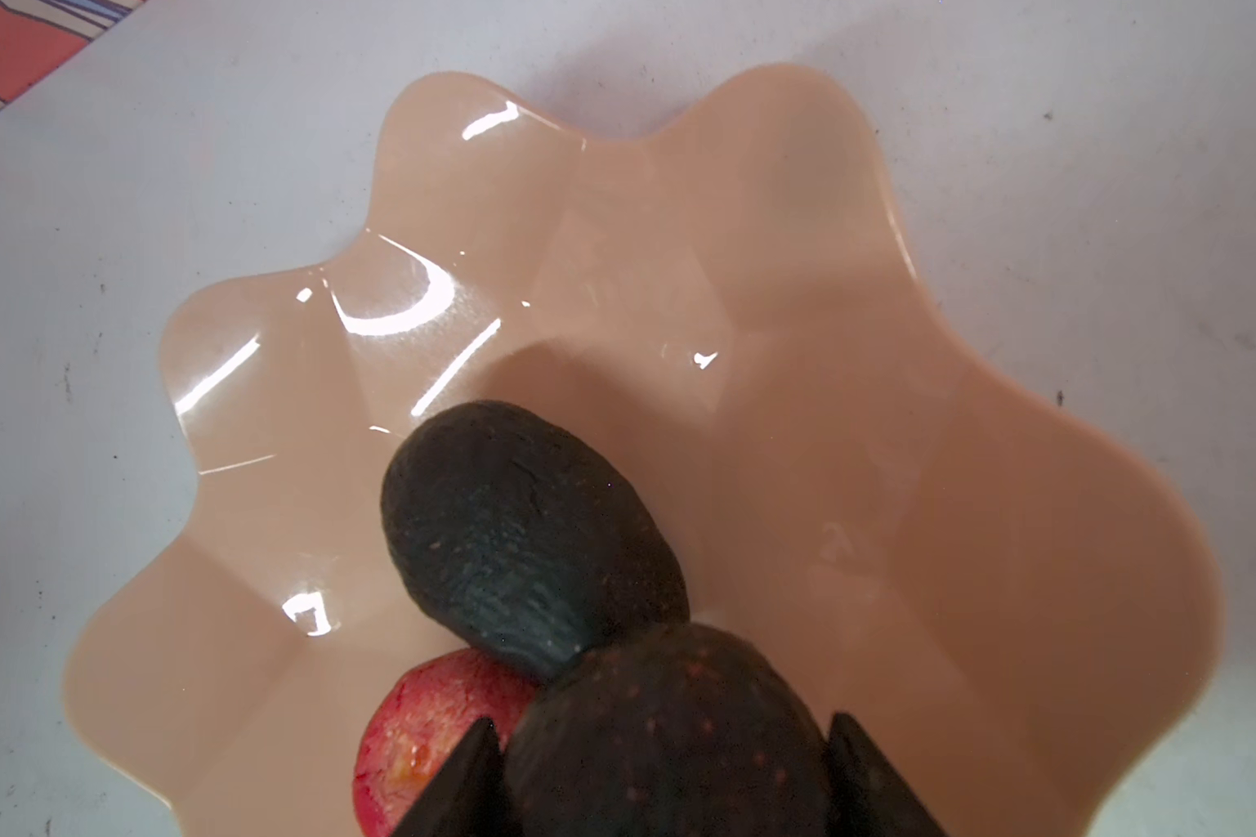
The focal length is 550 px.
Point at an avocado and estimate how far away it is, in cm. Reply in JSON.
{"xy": [530, 549], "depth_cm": 13.0}
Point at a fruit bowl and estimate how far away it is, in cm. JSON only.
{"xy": [710, 277], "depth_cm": 14.4}
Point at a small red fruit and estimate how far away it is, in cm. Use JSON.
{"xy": [459, 689], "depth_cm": 13.8}
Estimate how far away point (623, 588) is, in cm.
12.8
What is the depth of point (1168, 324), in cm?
13.9
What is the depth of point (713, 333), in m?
0.153
